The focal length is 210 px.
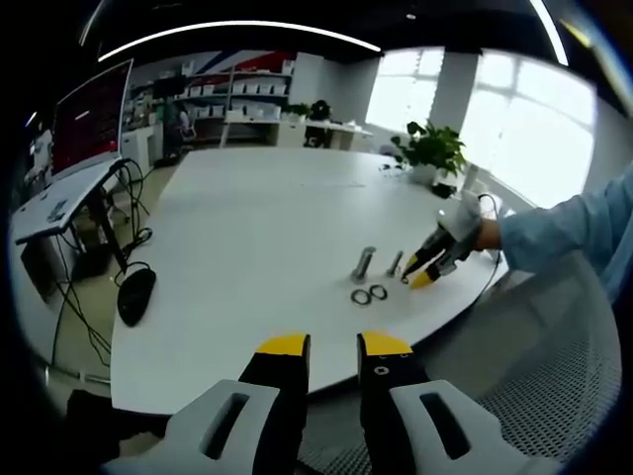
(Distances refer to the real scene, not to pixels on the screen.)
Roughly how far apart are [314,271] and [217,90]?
17.723ft

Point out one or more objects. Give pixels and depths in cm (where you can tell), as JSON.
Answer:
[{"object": "studs", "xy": [365, 263], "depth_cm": 35.5}, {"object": "black mouse", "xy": [139, 294]}, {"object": "potted plant", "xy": [436, 147], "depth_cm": 86.3}, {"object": "monitor", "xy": [94, 114]}]

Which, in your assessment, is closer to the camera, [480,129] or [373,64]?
[480,129]

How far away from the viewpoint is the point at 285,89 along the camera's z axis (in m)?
4.063

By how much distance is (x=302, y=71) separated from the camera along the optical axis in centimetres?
389.8

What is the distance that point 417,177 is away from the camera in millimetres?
1039

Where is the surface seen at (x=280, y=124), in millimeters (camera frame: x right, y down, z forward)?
(-686, -1656, 2579)

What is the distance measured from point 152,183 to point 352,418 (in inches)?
137.35

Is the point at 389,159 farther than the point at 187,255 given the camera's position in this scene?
Yes

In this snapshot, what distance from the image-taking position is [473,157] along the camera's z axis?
2.218 metres

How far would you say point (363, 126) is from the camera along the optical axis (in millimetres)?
4060

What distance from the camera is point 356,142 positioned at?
3309mm

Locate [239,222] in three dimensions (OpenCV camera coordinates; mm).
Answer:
(-208, -46, 458)

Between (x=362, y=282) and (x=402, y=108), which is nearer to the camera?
(x=362, y=282)

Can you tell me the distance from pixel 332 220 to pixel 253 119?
2715 millimetres

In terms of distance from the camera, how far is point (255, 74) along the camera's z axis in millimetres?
3587

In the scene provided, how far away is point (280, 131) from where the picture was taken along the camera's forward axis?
8.661 feet

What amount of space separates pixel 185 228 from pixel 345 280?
376 mm
